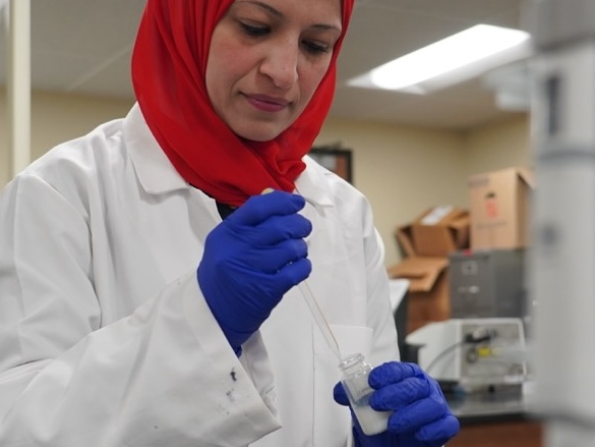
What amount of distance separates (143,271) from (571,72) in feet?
2.60

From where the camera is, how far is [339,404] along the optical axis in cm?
108

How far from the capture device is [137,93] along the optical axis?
46.4 inches

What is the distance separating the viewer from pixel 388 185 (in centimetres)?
630

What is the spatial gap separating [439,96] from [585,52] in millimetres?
5328

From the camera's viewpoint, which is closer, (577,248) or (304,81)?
(577,248)

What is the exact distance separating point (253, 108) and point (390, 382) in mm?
367

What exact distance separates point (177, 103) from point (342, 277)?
1.01ft

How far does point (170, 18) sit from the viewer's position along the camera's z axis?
1.17 m

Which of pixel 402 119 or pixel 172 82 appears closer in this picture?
pixel 172 82

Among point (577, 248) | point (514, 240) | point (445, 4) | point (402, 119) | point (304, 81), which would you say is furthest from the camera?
point (402, 119)

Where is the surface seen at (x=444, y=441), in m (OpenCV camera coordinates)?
(0.15, 0.23, 0.94)

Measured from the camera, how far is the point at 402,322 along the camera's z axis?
8.63 feet

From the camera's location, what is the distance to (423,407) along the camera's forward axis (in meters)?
0.90

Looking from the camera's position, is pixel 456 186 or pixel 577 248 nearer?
pixel 577 248

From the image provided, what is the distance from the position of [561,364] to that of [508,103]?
11 cm

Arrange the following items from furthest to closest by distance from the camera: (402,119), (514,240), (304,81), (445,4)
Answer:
(402,119)
(514,240)
(445,4)
(304,81)

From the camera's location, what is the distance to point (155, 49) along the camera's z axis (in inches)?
47.0

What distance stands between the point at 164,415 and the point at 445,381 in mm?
1947

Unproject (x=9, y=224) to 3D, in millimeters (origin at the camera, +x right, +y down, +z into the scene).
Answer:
(-315, 1, 985)

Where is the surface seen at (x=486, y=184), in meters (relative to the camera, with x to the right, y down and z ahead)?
(1.18, -0.24, 5.60)

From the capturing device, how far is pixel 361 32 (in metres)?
4.28

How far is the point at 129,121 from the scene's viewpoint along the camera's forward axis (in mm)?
1171
